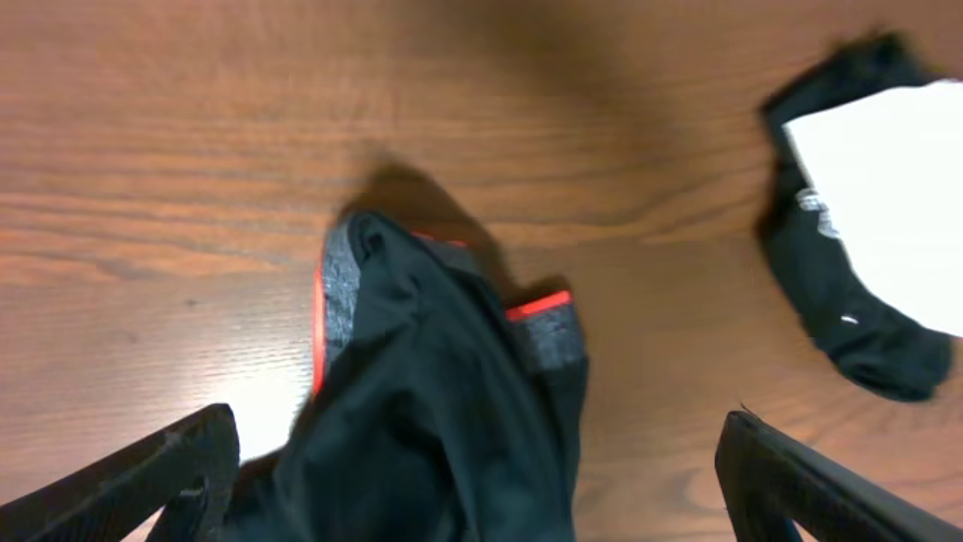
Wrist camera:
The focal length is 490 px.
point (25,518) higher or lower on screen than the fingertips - lower
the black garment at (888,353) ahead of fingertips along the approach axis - 22.2 cm
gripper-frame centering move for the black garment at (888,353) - right 29.5 cm / down 12.8 cm
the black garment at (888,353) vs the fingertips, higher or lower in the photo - higher
